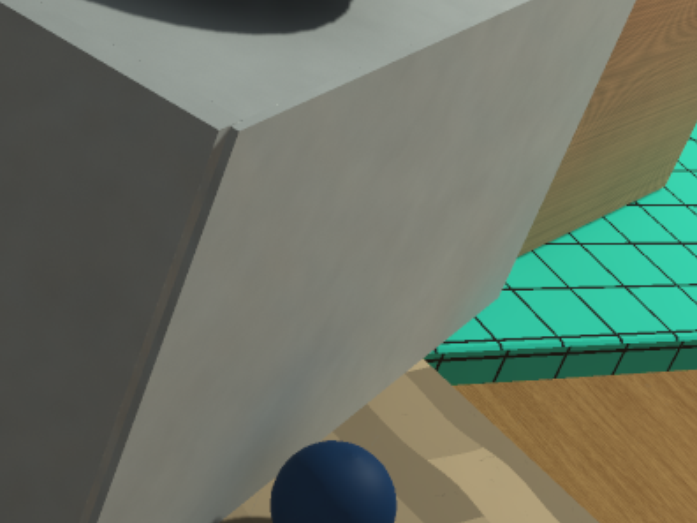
(1) What's the camera's distance to the ball at pixel (333, 504), in metres? Return JSON.
Solution: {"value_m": 0.764}
(2) What's the camera's distance to the spot at pixel (13, 495), in metres? Return JSON.
Solution: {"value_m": 0.660}
(3) What's the camera's distance to the spot at pixel (428, 272), in metres? Return JSON.
Solution: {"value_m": 0.895}
(4) What's the camera's distance to the spot at pixel (425, 409), in metres? Return JSON.
Solution: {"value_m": 0.942}
(5) What's the camera's distance to the spot at pixel (645, 182), in metres? Return JSON.
Solution: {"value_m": 1.274}
(6) What's the camera's distance to the spot at pixel (585, 103), in metres? Return JSON.
Solution: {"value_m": 1.009}
(7) Does the camera see the spot at pixel (682, 338) at a greater distance than the spot at pixel (199, 495)? Return JSON.
Solution: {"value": true}
(8) The ball at pixel (333, 504) from the spot at pixel (585, 103), distance, in metres? Return JSON.
Solution: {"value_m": 0.344}
